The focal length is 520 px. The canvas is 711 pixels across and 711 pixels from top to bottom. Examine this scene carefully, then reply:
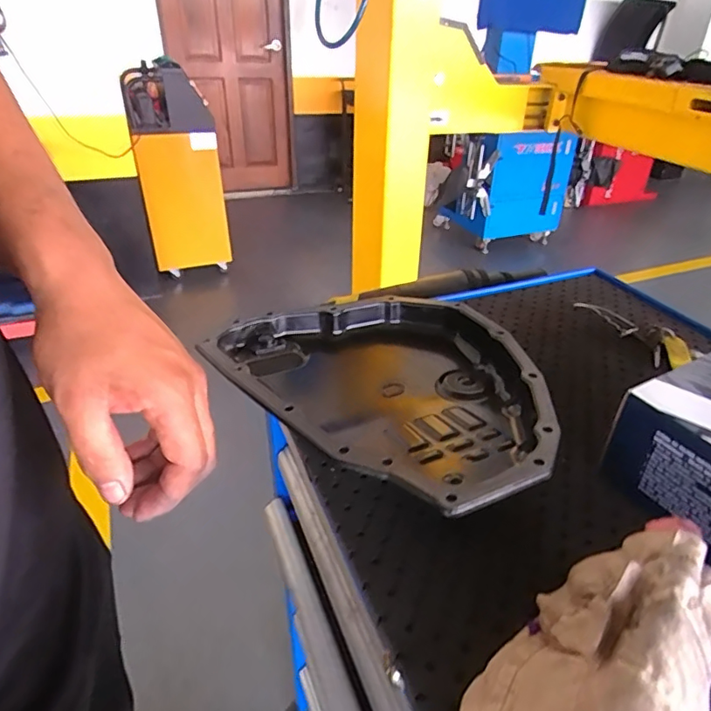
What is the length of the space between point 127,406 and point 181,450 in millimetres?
37

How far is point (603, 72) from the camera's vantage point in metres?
1.46

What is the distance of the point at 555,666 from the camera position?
256mm

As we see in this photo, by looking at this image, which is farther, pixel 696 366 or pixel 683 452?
pixel 696 366

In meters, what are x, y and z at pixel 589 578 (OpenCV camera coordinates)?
(0.134, 0.127, 0.293)

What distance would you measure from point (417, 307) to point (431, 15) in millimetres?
1069

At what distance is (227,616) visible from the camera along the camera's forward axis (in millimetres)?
1293

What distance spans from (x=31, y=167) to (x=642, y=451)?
0.43 meters

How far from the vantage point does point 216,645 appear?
1254 millimetres

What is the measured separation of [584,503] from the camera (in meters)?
0.36

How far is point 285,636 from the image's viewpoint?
1256 mm

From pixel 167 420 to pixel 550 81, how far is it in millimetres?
1742

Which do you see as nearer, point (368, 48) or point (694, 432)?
point (694, 432)

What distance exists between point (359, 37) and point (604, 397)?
4.329 feet

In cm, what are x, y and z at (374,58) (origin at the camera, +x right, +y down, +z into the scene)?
(5.2, -78.1, 134.7)

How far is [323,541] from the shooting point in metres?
0.49

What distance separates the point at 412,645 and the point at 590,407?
27.3cm

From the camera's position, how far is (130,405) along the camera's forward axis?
29.2 centimetres

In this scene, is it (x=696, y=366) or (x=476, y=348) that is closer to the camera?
(x=696, y=366)

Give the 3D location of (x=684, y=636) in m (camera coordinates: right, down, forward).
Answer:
(0.146, 0.124, 0.225)

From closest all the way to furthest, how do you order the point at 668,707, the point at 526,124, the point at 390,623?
the point at 668,707
the point at 390,623
the point at 526,124

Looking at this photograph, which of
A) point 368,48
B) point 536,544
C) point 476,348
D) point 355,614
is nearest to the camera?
point 536,544

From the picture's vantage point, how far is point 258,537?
1.38 meters
